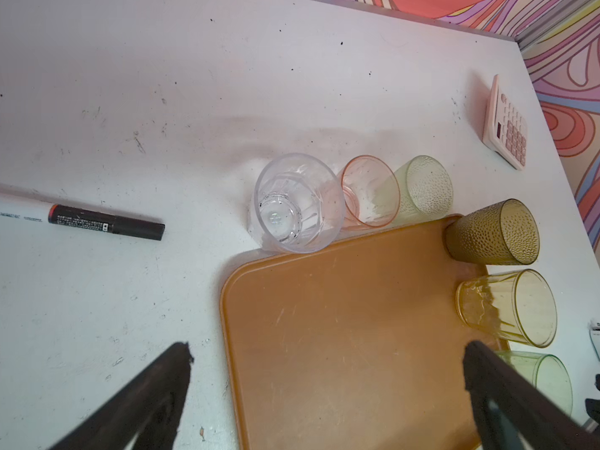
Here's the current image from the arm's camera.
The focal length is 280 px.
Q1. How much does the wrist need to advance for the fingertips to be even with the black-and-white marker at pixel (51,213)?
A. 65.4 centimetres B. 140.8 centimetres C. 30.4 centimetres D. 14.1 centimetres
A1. D

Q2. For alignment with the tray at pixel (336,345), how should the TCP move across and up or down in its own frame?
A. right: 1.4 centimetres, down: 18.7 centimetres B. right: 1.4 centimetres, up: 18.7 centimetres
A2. A

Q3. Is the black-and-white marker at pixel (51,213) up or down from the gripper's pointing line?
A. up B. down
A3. B

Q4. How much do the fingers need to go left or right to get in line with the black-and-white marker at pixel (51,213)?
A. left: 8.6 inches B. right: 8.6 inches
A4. A

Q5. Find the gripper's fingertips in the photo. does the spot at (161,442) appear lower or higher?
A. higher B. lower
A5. B

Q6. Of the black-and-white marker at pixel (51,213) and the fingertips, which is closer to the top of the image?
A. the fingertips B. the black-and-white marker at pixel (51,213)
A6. B

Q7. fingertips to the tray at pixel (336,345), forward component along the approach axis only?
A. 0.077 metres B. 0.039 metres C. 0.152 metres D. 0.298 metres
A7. C

